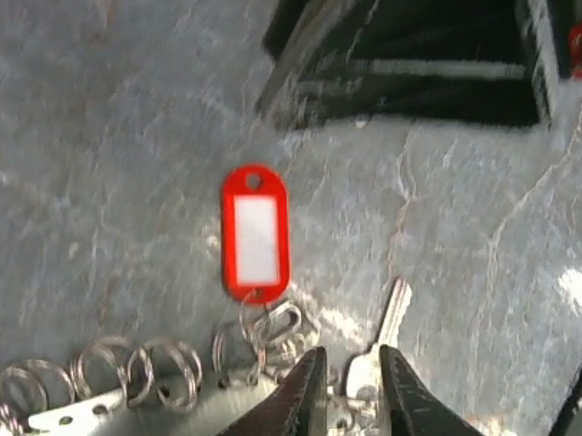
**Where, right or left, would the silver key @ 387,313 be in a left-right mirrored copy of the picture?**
Left

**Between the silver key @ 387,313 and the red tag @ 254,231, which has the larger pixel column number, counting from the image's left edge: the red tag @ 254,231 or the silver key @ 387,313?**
The silver key

